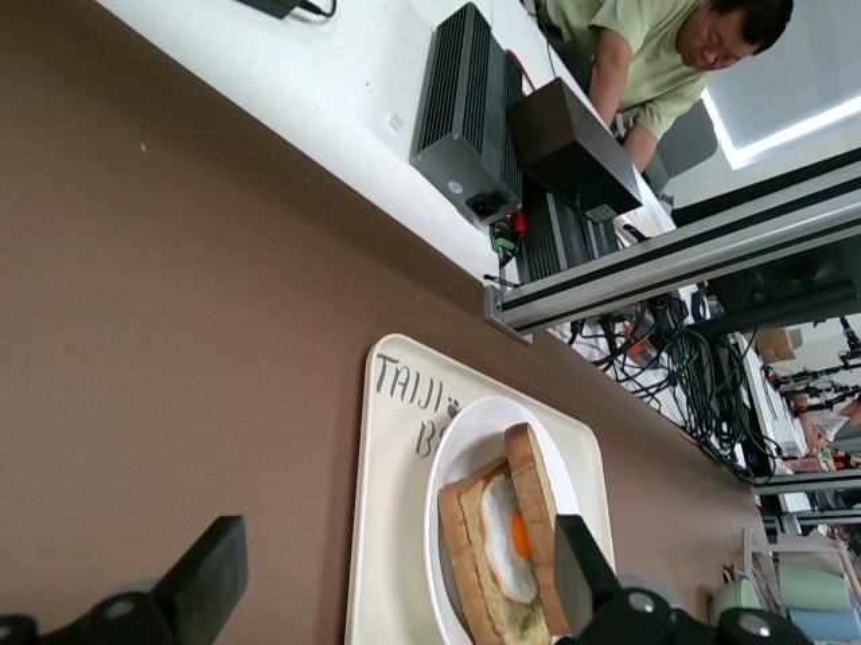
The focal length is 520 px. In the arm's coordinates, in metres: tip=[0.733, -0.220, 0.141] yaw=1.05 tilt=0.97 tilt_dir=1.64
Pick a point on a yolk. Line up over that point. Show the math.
Yolk: at (518, 527)
Where the gripper would land: (180, 534)
Error right in the picture ≈ 0.233 m
Error up in the picture ≈ 0.003 m
Picture right, in the arm's axes = (cos(yaw), sin(yaw)) = (cos(1.05), sin(1.05)) = (0.498, 0.867)
Picture up, in the arm's axes = (-sin(yaw), cos(yaw)) = (-0.867, 0.498)
Move = error right × picture right + error up × picture up = 0.233 × (0.498, 0.867) + 0.003 × (-0.867, 0.498) = (0.113, 0.204) m
Target = tip + move = (0.733, -0.220) + (0.113, 0.204) = (0.846, -0.016) m
Distance to move = √(0.113² + 0.204²) = 0.233 m
Already lined up (within 0.02 m)? 0.233 ≥ 0.02, so no
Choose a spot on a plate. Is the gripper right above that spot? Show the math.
Plate: at (474, 442)
Where the gripper would land: (180, 534)
Error right in the picture ≈ 0.221 m
Error up in the picture ≈ 0.069 m
Picture right, in the arm's axes = (cos(yaw), sin(yaw)) = (cos(1.05), sin(1.05)) = (0.498, 0.867)
Picture up, in the arm's axes = (-sin(yaw), cos(yaw)) = (-0.867, 0.498)
Move = error right × picture right + error up × picture up = 0.221 × (0.498, 0.867) + 0.069 × (-0.867, 0.498) = (0.050, 0.226) m
Target = tip + move = (0.733, -0.220) + (0.050, 0.226) = (0.783, 0.006) m
Distance to move = √(0.050² + 0.226²) = 0.231 m
Lined up (within 0.02 m)? 0.231 ≥ 0.02, so no
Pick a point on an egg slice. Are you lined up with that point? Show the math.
Egg slice: at (513, 571)
Where the gripper would land: (180, 534)
Error right in the picture ≈ 0.226 m
Error up in the picture ≈ -0.027 m
Picture right, in the arm's axes = (cos(yaw), sin(yaw)) = (cos(1.05), sin(1.05)) = (0.498, 0.867)
Picture up, in the arm's axes = (-sin(yaw), cos(yaw)) = (-0.867, 0.498)
Move = error right × picture right + error up × picture up = 0.226 × (0.498, 0.867) + (-0.027) × (-0.867, 0.498) = (0.136, 0.182) m
Target = tip + move = (0.733, -0.220) + (0.136, 0.182) = (0.869, -0.038) m
Distance to move = √(0.136² + 0.182²) = 0.227 m
Lined up (within 0.02 m)? 0.227 ≥ 0.02, so no
